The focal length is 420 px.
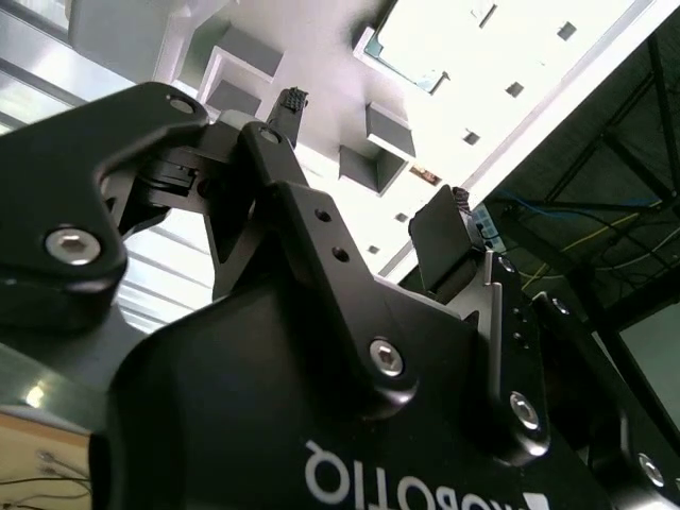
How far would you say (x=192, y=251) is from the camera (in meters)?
0.368

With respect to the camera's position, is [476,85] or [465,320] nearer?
[465,320]

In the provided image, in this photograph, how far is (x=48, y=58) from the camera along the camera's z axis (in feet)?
0.881

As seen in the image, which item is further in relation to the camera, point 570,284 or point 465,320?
point 570,284

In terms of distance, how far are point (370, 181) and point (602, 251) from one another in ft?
4.674

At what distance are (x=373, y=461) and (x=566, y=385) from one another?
69 mm

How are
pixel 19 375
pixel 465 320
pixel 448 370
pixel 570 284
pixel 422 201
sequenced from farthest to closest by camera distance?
1. pixel 570 284
2. pixel 422 201
3. pixel 465 320
4. pixel 448 370
5. pixel 19 375

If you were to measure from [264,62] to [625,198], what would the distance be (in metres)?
1.363

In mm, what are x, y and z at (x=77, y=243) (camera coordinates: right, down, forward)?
(-38, -1, 61)

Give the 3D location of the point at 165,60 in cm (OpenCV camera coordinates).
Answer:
(-5.1, -5.7, 12.3)

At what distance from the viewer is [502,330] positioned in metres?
0.094

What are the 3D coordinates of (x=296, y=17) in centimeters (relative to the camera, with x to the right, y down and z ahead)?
(-2.3, -13.5, 23.8)

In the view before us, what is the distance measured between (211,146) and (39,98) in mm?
255

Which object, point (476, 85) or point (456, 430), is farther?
point (476, 85)

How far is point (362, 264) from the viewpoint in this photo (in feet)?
0.283

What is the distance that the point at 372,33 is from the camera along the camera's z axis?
234mm

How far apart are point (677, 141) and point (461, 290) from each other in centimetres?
137.9

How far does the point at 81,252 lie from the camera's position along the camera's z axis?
0.199ft

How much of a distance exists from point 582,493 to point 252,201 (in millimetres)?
94

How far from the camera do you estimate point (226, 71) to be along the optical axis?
265 millimetres

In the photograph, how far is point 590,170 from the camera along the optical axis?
119.9 cm

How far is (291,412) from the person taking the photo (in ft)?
0.208

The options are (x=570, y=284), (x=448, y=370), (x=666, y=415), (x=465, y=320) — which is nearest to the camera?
(x=448, y=370)
